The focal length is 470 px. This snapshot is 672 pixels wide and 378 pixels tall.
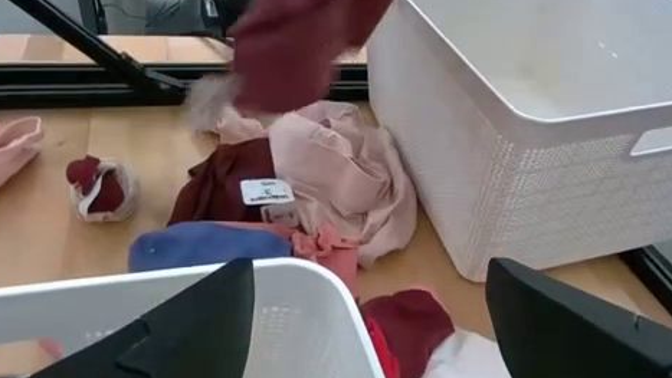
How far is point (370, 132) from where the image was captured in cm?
57.0

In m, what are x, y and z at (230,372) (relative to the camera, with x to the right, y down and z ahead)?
(-0.020, 0.035, 0.087)

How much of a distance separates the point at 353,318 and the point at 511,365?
7.6 centimetres

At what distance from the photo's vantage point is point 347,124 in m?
0.606

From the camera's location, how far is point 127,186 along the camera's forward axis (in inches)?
17.16

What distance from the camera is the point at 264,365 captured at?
0.223 meters

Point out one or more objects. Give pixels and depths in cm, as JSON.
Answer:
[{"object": "small white sewn label", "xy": [265, 193], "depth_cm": 45.3}]

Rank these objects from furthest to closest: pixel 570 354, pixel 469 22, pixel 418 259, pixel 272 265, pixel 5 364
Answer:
1. pixel 469 22
2. pixel 418 259
3. pixel 5 364
4. pixel 272 265
5. pixel 570 354

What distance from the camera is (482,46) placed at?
658mm

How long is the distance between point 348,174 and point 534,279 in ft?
1.262

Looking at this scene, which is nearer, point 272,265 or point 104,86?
point 272,265

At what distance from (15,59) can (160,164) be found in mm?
293

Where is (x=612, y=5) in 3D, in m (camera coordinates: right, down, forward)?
(0.324, -0.216, 0.558)

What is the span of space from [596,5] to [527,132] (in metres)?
0.377

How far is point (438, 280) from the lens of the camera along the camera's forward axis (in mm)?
467

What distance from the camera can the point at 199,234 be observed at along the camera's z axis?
0.408 metres

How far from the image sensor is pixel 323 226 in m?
0.444

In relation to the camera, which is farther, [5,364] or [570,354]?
[5,364]
